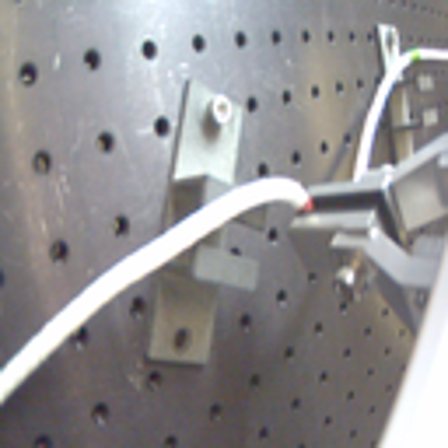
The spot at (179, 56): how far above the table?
~0.0 centimeters
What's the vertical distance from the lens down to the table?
~13.3 centimeters
